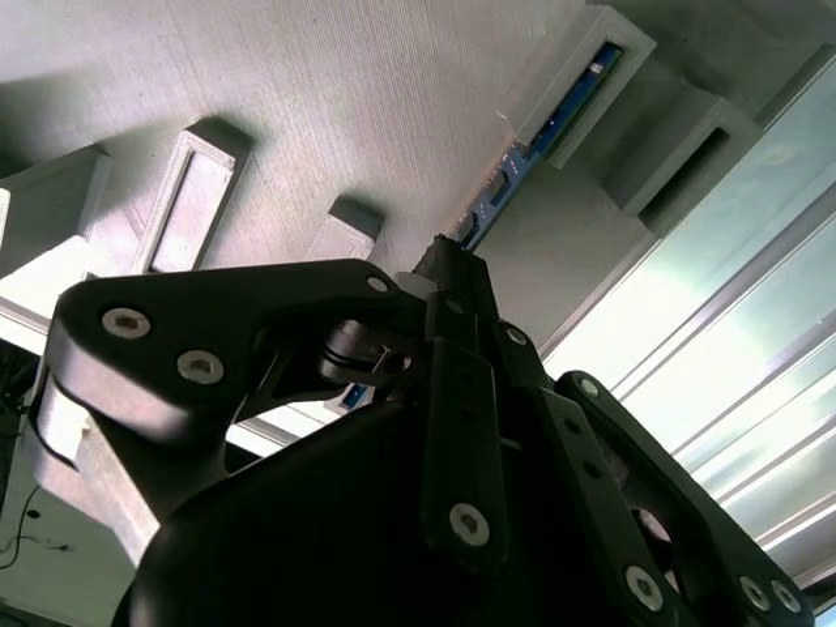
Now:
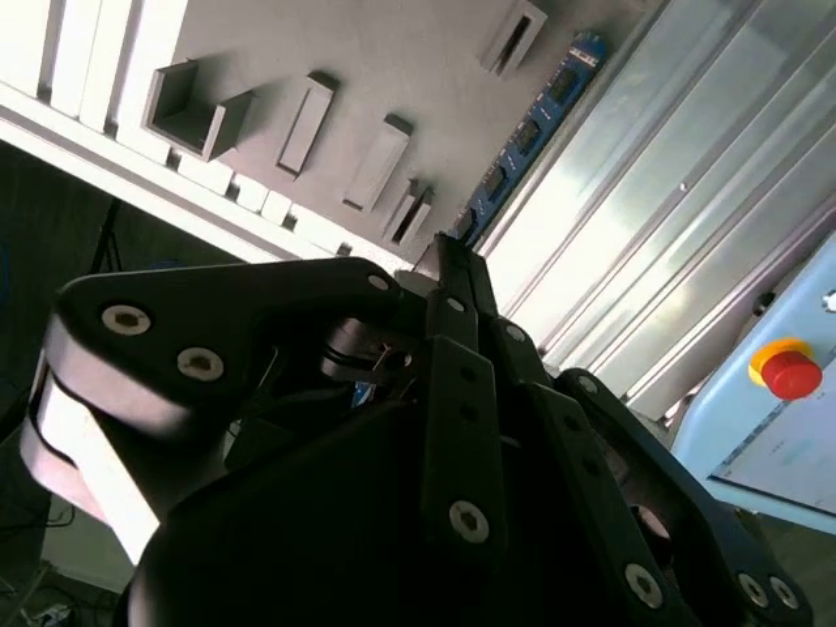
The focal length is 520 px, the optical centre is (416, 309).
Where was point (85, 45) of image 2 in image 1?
out of view
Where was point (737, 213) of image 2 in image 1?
out of view
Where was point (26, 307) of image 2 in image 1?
out of view
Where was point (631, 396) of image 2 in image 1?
hidden
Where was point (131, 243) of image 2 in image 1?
hidden
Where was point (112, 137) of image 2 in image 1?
out of view
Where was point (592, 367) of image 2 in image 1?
hidden
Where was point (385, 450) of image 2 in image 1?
on the gripper
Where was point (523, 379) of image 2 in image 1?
on the gripper
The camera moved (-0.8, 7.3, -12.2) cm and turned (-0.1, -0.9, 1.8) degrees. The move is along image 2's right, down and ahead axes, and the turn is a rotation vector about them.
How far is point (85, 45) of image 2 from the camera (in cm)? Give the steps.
Match in image 1: out of view, so can't triangulate
Depth ≈ 28.7 cm
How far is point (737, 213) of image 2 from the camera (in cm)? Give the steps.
Match in image 1: out of view, so can't triangulate
Depth ≈ 31.3 cm
